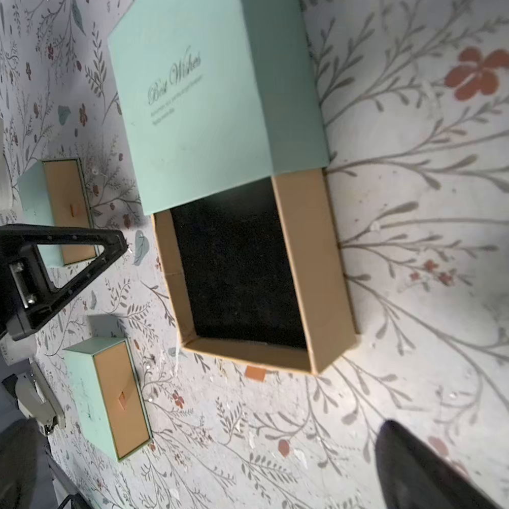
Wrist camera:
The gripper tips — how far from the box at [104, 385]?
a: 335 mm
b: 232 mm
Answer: b: 232 mm
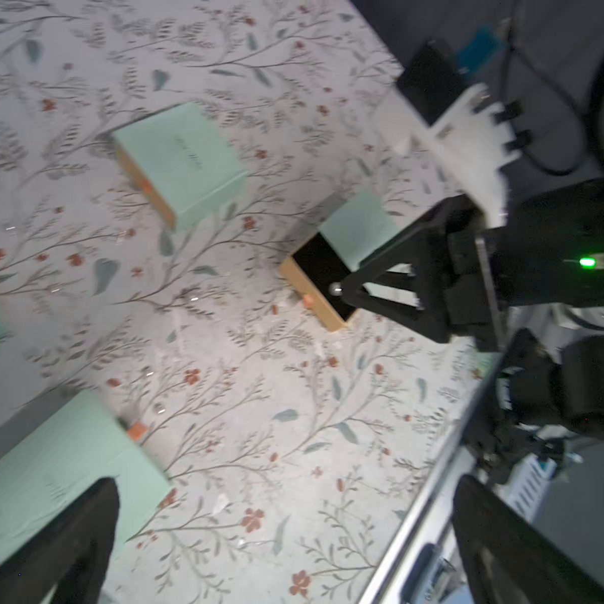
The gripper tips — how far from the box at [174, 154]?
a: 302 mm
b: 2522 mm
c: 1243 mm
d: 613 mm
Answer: a: 302 mm
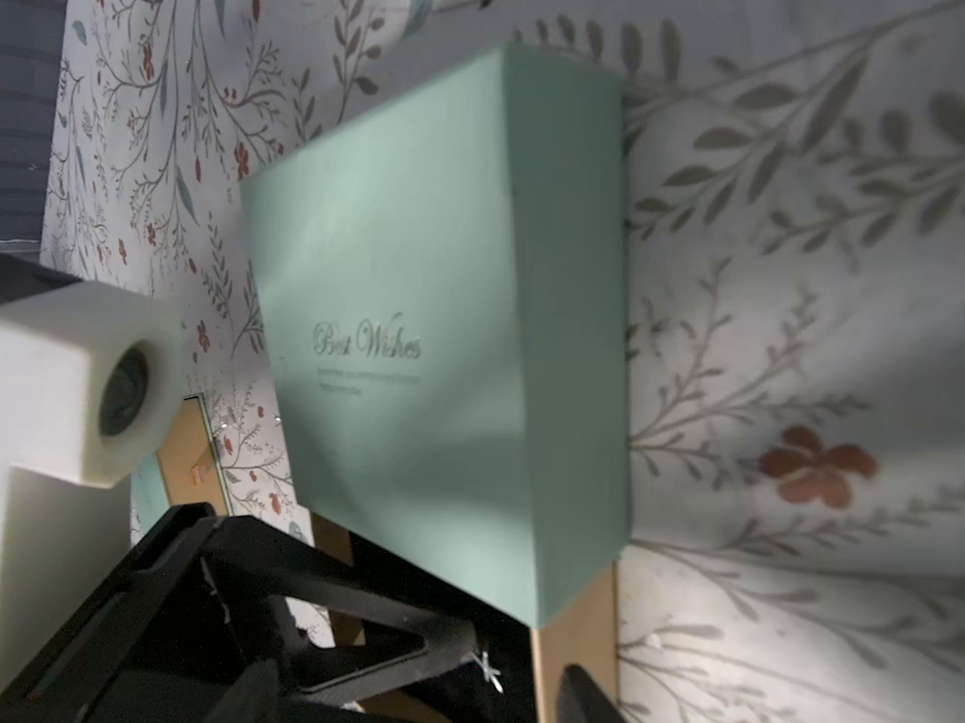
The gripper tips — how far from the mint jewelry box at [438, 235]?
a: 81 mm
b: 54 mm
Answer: a: 81 mm
